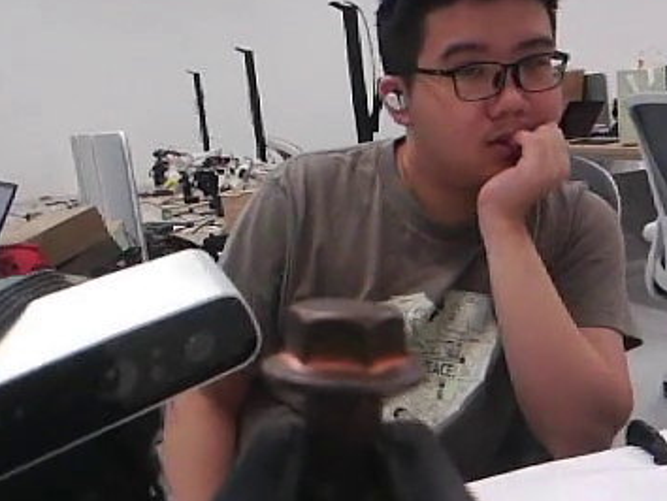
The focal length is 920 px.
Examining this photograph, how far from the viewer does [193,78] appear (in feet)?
14.079

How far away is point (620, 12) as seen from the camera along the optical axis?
187.16 inches

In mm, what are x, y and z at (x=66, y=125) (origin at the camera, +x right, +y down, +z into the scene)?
(-1211, -570, 4217)

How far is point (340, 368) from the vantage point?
4.20 inches

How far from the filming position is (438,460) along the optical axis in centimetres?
10.5

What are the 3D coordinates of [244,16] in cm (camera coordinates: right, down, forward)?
(-41.8, -109.7, 430.8)

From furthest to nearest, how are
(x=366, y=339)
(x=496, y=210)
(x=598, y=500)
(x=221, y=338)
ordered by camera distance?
(x=496, y=210)
(x=598, y=500)
(x=221, y=338)
(x=366, y=339)

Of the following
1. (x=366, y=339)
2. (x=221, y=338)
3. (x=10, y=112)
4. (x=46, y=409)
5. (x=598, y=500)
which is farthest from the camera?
(x=10, y=112)

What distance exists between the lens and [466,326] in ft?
2.933

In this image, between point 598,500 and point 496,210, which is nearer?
point 598,500

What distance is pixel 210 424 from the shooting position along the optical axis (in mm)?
840

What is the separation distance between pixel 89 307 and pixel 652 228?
9.310 feet

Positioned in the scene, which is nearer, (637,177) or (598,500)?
(598,500)

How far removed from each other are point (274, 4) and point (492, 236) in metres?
3.682

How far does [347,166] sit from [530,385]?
293mm

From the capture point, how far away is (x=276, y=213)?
0.940 m

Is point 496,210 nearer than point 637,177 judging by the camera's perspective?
Yes

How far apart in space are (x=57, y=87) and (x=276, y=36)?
102.5 cm

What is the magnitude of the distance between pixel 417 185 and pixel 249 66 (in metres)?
3.212

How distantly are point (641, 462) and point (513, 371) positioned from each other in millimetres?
133

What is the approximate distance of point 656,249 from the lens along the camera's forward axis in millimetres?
2803

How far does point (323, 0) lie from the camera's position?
14.343 ft

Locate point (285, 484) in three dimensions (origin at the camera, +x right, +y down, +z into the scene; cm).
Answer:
(-0.5, 2.5, 9.8)
